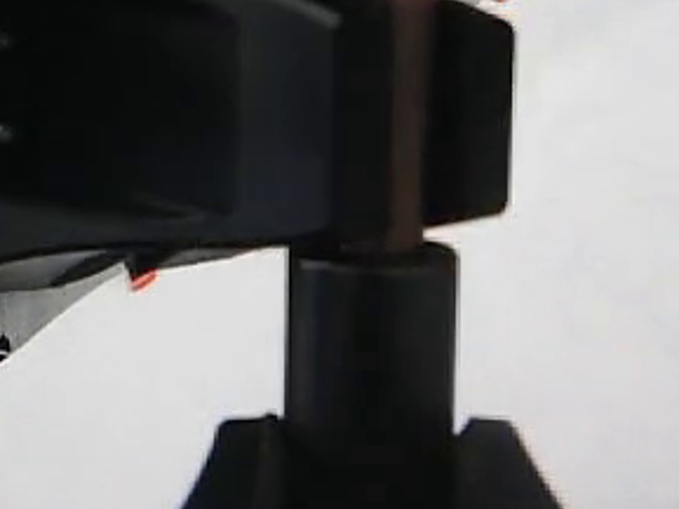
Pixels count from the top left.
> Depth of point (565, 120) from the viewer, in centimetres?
62.9
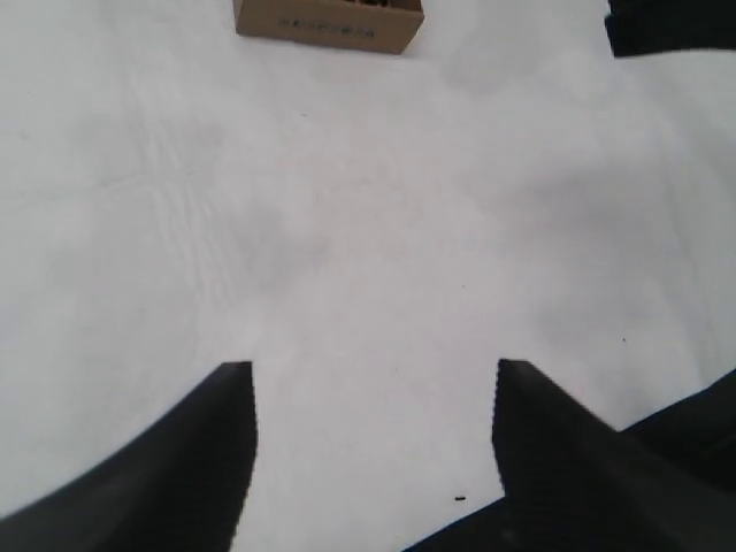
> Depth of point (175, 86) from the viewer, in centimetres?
42.6
